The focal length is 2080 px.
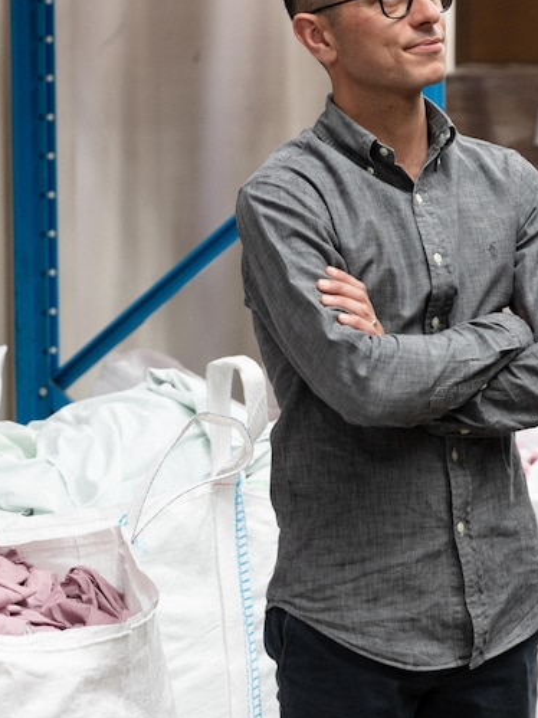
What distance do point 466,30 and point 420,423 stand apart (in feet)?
15.3

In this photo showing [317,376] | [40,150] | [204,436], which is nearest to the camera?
[317,376]

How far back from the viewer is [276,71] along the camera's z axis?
24.0 feet

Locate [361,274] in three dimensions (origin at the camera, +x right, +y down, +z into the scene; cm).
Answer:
(13, -12, 286)

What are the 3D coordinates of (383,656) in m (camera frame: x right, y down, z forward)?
(0.15, 0.39, 2.79)

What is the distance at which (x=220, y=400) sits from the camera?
11.2 ft

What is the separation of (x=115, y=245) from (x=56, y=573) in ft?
9.72

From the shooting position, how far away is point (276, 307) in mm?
2805

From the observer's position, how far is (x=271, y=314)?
2.84m

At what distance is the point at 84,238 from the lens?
6080 mm

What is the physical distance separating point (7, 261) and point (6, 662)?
285 centimetres

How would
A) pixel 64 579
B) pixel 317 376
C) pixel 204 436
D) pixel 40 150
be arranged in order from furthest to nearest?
pixel 40 150 → pixel 204 436 → pixel 64 579 → pixel 317 376

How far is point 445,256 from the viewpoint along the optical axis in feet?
9.53

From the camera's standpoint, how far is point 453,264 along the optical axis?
291cm

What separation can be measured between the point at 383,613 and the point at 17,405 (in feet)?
8.29

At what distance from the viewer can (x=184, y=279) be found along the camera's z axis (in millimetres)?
5085

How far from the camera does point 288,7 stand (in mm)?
2961

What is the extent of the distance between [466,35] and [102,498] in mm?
3852

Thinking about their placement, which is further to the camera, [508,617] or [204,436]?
[204,436]

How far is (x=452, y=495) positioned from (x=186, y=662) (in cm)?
89

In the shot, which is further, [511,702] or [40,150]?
[40,150]

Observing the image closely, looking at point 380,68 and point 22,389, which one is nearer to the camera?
point 380,68

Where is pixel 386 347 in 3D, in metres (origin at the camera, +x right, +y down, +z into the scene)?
(0.15, -0.02, 2.74)
